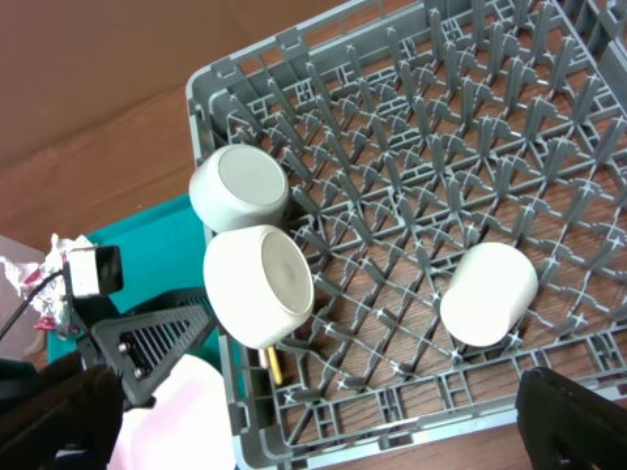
Q1. What's the camera's distance to the point at (623, 82)?
A1. 17.2 in from the camera.

Q2. Is the point at (187, 274) less than 10 in out from the lens? Reply YES or NO.
A2. NO

Q3. camera to the point at (520, 449) distance pls
A3. 15.9 in, roughly.

Q4. What distance is the point at (405, 47) from the camera at?
A4. About 22.1 in.

Q5. Distance of the point at (82, 391) from the lens?
A5. Close to 3.2 in.

Q6. Judging from the image, how far is the point at (187, 274) from the point at (82, 391)?
A6. Estimated: 20.6 in.

Q7. From where this photo was taken, how far away is the point at (225, 166)?
A7. Around 18.5 in.

Q8. Does the point at (80, 145) lie beyond 12 in of the camera? Reply YES or NO.
A8. YES

